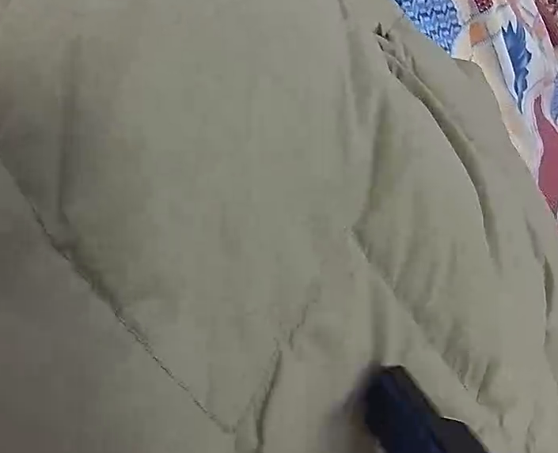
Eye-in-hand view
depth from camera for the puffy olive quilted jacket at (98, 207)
around 8.7 cm

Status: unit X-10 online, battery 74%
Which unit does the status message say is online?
Unit X-10

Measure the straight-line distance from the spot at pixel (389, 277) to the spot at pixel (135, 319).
around 7.0 cm

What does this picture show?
A puffy, stitched olive-green fabric item fills most of the view, with a colourful patterned fabric at the top right and a dark object at the bottom edge.

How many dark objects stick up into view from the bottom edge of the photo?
There is one.

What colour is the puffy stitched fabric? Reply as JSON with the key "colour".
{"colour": "olive green"}

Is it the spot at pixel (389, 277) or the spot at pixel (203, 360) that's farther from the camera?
the spot at pixel (389, 277)

